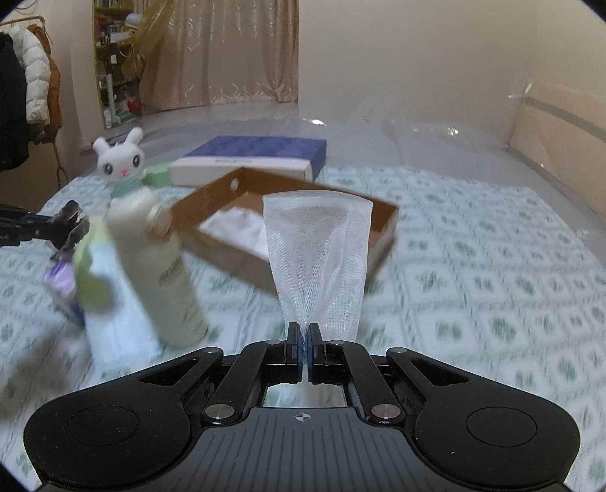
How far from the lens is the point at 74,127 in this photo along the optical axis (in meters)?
1.249

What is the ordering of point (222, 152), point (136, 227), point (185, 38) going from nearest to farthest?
point (136, 227) < point (222, 152) < point (185, 38)

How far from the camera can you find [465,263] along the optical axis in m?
0.413

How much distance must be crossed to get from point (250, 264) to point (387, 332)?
0.189 metres

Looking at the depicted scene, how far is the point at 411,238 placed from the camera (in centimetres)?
45.7

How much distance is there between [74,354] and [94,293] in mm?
98

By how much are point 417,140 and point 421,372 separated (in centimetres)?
112.4

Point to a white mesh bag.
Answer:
[318, 246]

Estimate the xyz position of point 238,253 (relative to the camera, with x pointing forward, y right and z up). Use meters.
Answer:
(0.360, -0.080, 0.010)

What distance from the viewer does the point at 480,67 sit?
0.978 metres

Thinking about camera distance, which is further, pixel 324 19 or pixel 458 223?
pixel 324 19

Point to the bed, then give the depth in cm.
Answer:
[474,265], 41.0 cm

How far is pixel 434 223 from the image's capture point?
49.8cm

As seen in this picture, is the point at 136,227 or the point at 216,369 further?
the point at 136,227

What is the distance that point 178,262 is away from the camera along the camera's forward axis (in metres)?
0.264

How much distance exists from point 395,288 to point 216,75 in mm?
2108

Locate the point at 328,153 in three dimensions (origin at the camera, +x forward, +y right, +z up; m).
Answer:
(0.815, 0.085, 0.330)

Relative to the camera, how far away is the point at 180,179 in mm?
642

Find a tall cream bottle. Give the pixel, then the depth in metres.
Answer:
[163, 265], 0.245 metres

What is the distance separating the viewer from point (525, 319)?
321 mm
